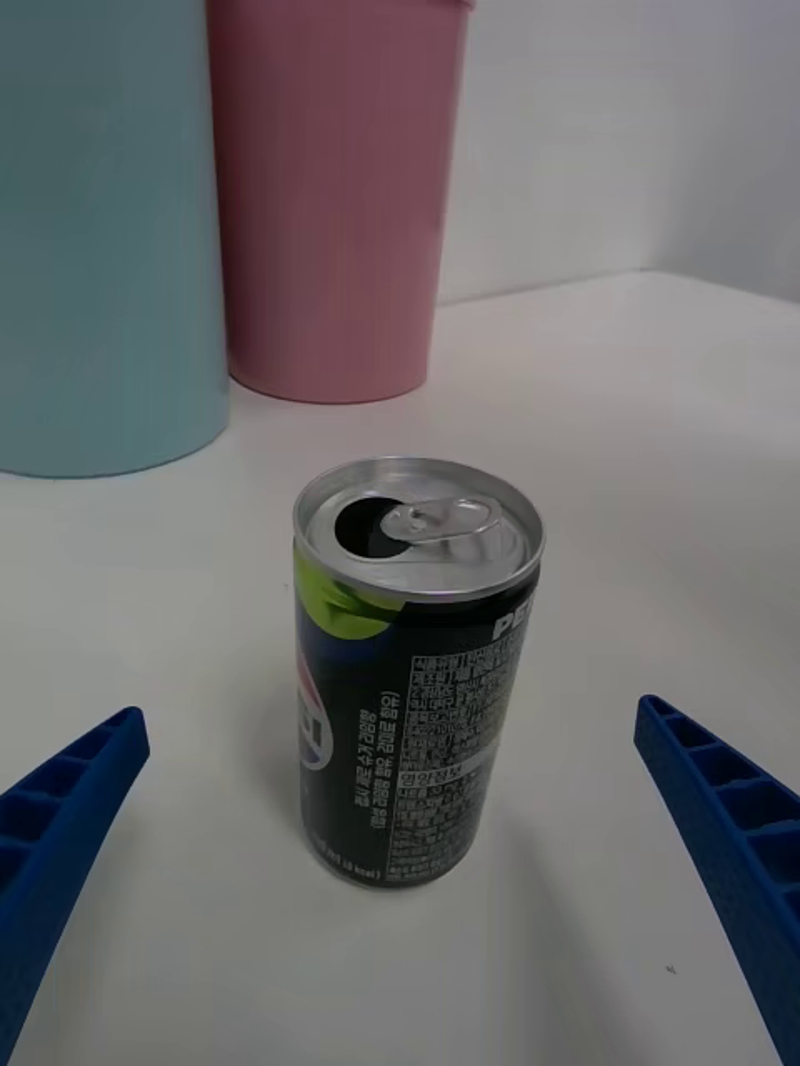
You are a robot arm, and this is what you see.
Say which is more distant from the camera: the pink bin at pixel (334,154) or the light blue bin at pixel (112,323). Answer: pink bin
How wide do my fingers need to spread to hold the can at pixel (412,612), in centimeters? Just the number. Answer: 4.7
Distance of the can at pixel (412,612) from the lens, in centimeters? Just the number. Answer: 11.8
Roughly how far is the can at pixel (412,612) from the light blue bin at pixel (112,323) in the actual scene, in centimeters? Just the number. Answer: 26.0
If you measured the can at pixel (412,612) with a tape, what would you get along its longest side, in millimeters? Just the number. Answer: 109
